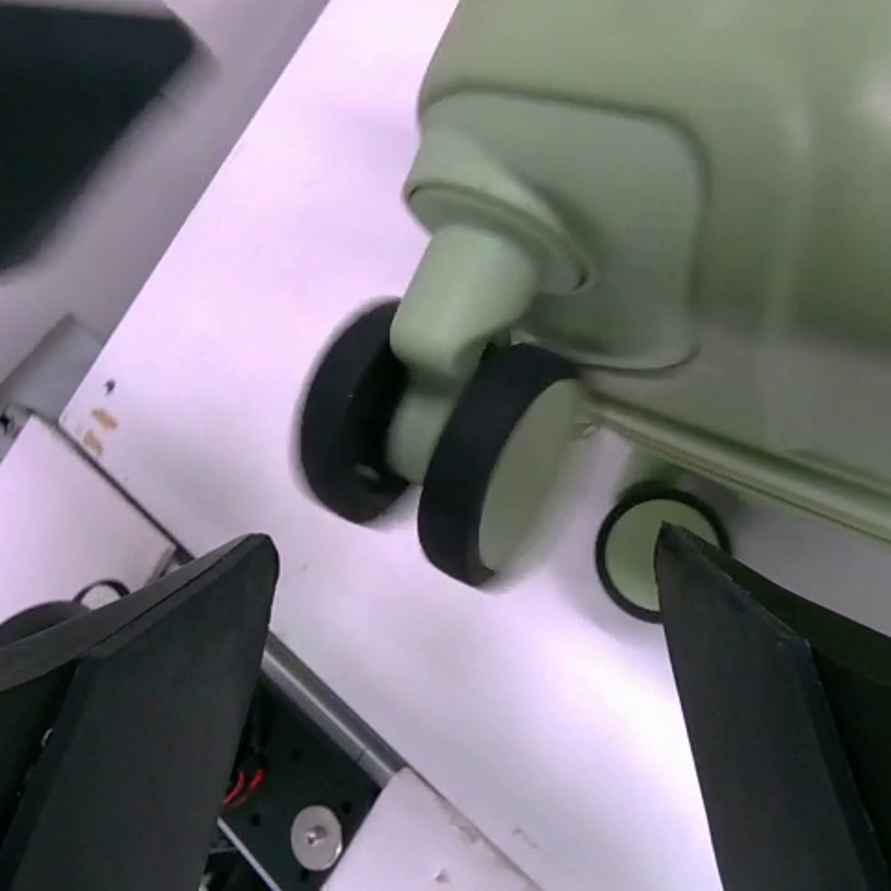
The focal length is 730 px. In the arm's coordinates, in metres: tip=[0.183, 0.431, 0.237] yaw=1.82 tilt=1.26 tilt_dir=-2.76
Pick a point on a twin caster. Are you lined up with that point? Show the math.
Twin caster: pixel (487, 466)
Going straight down, the gripper lands at: (460, 544)
Error right in the image ≈ 0.009 m
Error up in the image ≈ 0.012 m
Image right, in the arm's axes = (cos(yaw), sin(yaw)) = (cos(1.82), sin(1.82)) = (-0.247, 0.969)
Image up, in the arm's axes = (-sin(yaw), cos(yaw)) = (-0.969, -0.247)
Move = error right * image right + error up * image up = 0.009 * (-0.247, 0.969) + 0.012 * (-0.969, -0.247) = (-0.014, 0.006) m
New position = tip + move = (0.183, 0.431) + (-0.014, 0.006) = (0.169, 0.437) m
Distance to move = sqrt((-0.014)^2 + 0.006^2) = 0.015 m
Lined up (within 0.02 m)? 0.015 < 0.02, so yes
